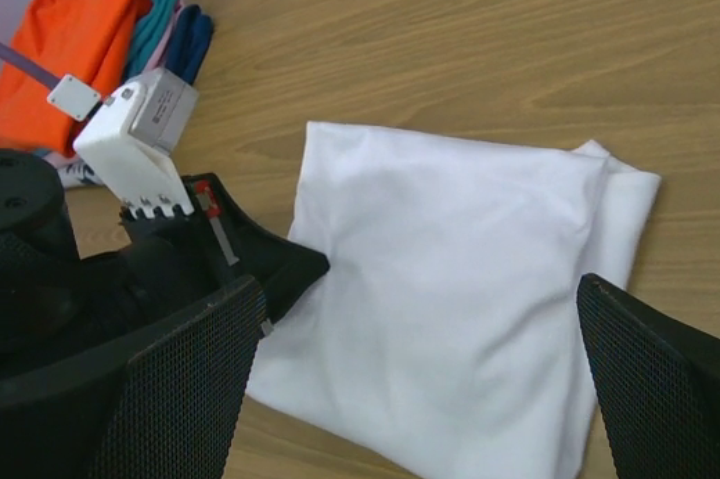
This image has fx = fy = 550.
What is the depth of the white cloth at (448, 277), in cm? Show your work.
True size ≈ 18.7 cm
Edges: (398, 462), (486, 143)
Size in the image = √((486 - 398)² + (462 - 143)²) = 331 px
Depth = focal length · true size / size in the image = 550 · 18.7 / 331 = 31.1 cm
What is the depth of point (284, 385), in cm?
35.5
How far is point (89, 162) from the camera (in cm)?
28.1
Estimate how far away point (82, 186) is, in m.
0.652
